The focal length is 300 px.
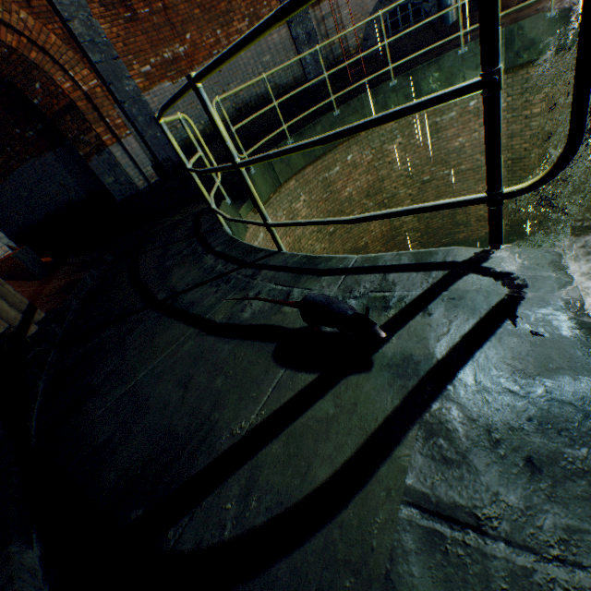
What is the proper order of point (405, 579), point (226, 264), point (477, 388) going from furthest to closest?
point (226, 264), point (477, 388), point (405, 579)

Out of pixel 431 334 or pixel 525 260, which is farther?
pixel 525 260

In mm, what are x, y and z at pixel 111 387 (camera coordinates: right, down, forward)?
(-1174, 586, 1884)

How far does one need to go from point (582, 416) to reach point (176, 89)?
1011 cm

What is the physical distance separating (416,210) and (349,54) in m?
10.5

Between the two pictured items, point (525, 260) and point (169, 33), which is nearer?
point (525, 260)

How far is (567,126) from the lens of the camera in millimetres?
6391

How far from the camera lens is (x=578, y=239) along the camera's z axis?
7.65 m

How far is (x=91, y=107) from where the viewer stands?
6648mm

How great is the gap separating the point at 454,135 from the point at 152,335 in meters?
8.61

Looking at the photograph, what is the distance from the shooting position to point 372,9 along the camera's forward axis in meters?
8.57

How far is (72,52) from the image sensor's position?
6.32 metres

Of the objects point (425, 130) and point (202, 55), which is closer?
point (425, 130)

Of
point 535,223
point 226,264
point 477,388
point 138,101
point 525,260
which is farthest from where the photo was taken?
point 535,223

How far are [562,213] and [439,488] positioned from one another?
31.5ft

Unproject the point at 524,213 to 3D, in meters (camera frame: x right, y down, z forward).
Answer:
(6.25, -2.24, 8.09)

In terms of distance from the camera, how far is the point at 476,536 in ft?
2.44

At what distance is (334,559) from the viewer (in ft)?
2.61

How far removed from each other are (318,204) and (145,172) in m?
4.46

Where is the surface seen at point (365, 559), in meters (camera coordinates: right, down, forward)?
(0.18, 0.69, 0.77)

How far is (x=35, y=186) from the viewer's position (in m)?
8.80

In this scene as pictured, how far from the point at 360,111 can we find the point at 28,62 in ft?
22.7

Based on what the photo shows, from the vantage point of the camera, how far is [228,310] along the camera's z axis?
200cm
